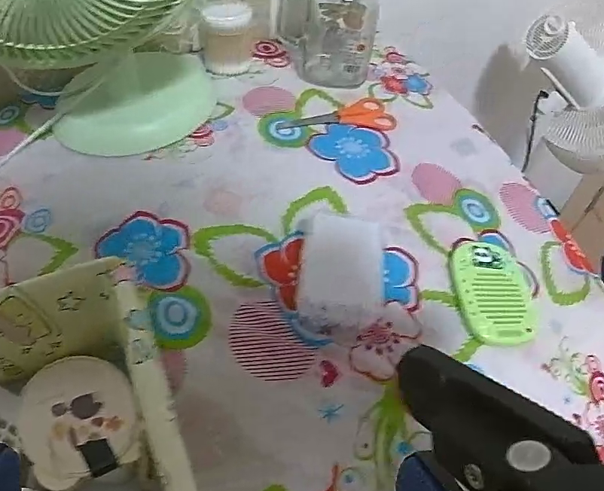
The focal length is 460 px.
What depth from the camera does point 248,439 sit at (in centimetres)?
26.5

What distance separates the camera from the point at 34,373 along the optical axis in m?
0.246

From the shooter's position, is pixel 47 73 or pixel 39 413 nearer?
pixel 39 413

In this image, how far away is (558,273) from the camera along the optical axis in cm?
38.2

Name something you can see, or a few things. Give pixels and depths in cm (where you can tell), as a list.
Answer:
- round cream gadget (80, 424): 21.8 cm
- white block (340, 273): 31.4 cm
- white fan (600, 100)
- swab tub (227, 36): 46.6 cm

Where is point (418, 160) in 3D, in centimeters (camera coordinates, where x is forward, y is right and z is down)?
(44.3, 11.6, -8.5)

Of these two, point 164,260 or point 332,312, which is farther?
point 164,260

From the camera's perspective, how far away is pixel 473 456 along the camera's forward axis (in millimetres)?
67

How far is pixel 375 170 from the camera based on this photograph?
1.392 feet

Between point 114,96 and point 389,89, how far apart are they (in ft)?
0.997

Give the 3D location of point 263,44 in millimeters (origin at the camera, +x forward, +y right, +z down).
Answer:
(558, -39, -260)

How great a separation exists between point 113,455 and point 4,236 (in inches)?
9.10

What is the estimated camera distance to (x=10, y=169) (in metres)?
0.388

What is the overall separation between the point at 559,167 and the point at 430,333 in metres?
1.176

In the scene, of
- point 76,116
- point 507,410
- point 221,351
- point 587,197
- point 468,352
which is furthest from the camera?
point 587,197

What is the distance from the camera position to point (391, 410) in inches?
11.33

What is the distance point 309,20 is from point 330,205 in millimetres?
210

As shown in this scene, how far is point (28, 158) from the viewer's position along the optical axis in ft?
1.308
